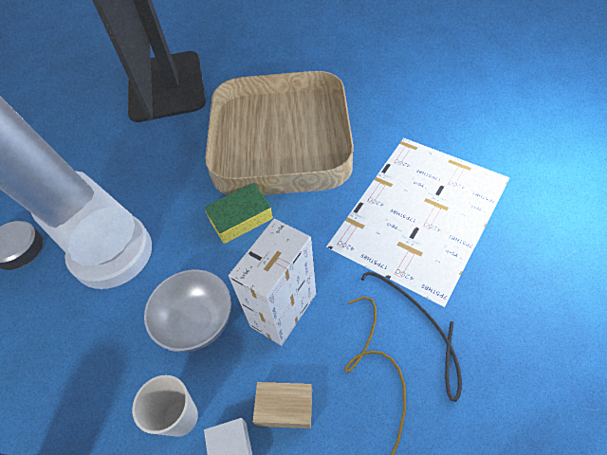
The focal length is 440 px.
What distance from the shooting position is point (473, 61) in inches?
39.04

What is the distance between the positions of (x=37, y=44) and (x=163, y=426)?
1.071m

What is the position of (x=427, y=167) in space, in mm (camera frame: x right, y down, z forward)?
(233, -113, 821)

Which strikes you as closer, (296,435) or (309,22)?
(296,435)

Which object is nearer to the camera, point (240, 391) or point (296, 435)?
point (296, 435)

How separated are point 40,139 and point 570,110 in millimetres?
940

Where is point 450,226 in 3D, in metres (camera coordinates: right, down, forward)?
(0.252, -0.002, 0.743)

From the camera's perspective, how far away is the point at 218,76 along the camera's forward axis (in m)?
1.020

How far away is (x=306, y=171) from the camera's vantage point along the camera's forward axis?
32.73 inches

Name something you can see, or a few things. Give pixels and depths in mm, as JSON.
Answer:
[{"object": "monitor", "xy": [133, 51], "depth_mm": 732}, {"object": "bin", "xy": [280, 134], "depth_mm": 893}, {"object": "box", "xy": [276, 281], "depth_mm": 518}]

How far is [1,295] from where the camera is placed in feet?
2.372

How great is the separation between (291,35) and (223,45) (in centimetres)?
17.3

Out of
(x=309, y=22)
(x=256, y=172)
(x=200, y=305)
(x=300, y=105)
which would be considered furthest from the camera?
(x=309, y=22)

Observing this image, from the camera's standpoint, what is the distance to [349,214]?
0.770 meters

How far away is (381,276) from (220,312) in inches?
10.17

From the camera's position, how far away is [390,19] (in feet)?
3.635

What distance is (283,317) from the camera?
59.2 centimetres

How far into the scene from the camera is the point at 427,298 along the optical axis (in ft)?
2.204
